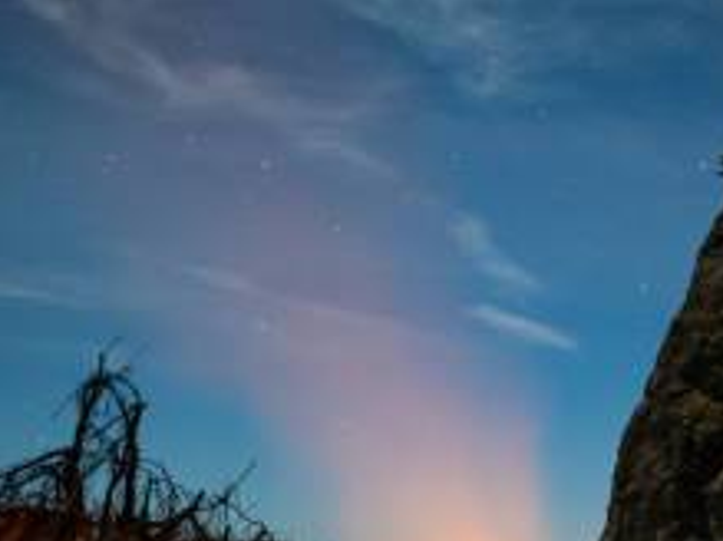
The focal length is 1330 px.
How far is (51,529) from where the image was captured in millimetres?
11345

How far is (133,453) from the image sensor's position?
11720 millimetres

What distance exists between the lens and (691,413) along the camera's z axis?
163 feet

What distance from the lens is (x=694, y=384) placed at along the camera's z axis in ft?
165

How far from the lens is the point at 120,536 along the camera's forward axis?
11.6 metres

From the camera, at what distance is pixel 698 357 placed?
5054 centimetres

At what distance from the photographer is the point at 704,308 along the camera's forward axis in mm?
51472

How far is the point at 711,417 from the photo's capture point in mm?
49291
